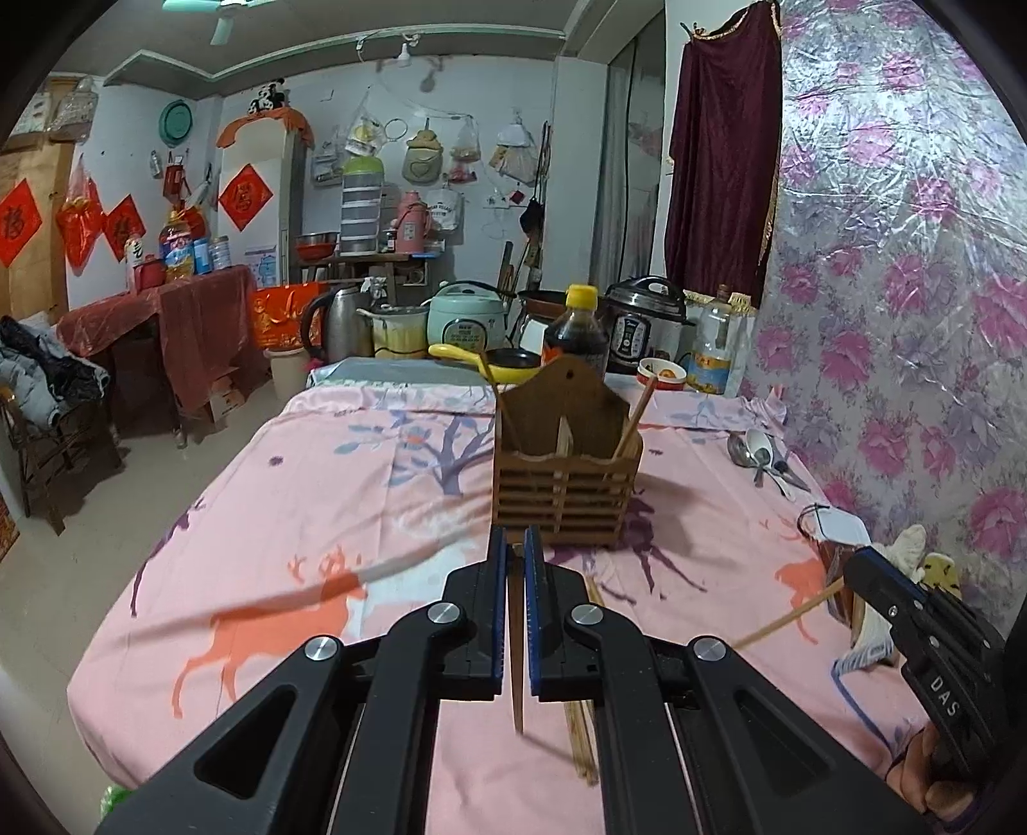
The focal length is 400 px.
Prompt: Relative to the camera, where is the kettle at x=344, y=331? Axes are x right, y down, z forward; units are millimetres.
Response: (-471, -290, 986)

